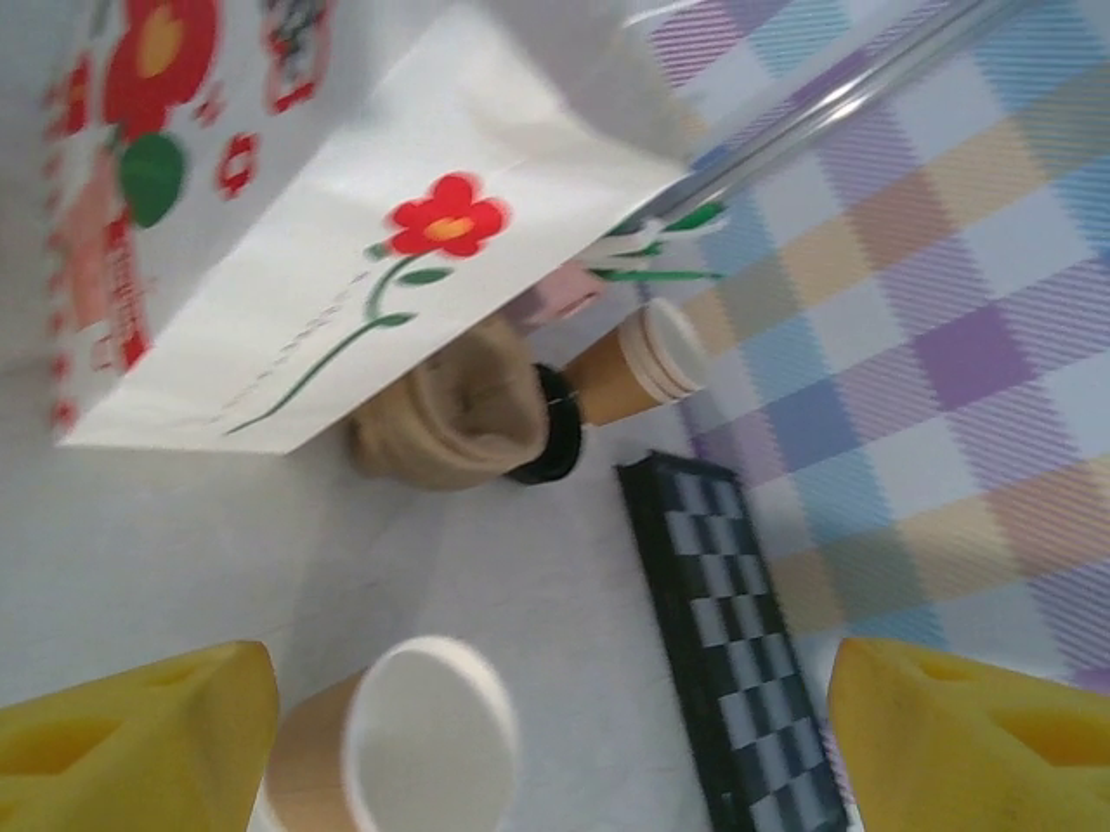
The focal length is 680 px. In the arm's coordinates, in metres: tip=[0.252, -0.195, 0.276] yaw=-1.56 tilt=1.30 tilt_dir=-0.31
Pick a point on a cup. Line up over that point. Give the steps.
Cup: at (406, 746)
Spot straight below the gripper: below the image
Error right in the image: about 0.159 m
Error up in the image: about 0.061 m
Image right, in the arm's axes = (cos(yaw), sin(yaw)) = (cos(-1.56), sin(-1.56)) = (0.011, -1.000)
Image up, in the arm's axes = (-sin(yaw), cos(yaw)) = (1.000, 0.011)
Move = error right * image right + error up * image up = 0.159 * (0.011, -1.000) + 0.061 * (1.000, 0.011) = (0.063, -0.158) m
Goal = tip + move = (0.252, -0.195) + (0.063, -0.158) = (0.315, -0.353) m
Length of the move = sqrt(0.063^2 + (-0.158)^2) = 0.170 m
Lined up to begin with (within 0.02 m)? 0.170 >= 0.02, so no
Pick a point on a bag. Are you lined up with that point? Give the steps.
Bag: at (302, 189)
Spot straight below the gripper: below the image
Error right in the image: about -0.036 m
Error up in the image: about 0.140 m
Image right, in the arm's axes = (cos(yaw), sin(yaw)) = (cos(-1.56), sin(-1.56)) = (0.011, -1.000)
Image up, in the arm's axes = (-sin(yaw), cos(yaw)) = (1.000, 0.011)
Move = error right * image right + error up * image up = -0.036 * (0.011, -1.000) + 0.140 * (1.000, 0.011) = (0.140, 0.038) m
Goal = tip + move = (0.252, -0.195) + (0.140, 0.038) = (0.392, -0.157) m
Length of the move = sqrt(0.140^2 + 0.038^2) = 0.145 m
Lined up (within 0.02 m)? 0.145 >= 0.02, so no
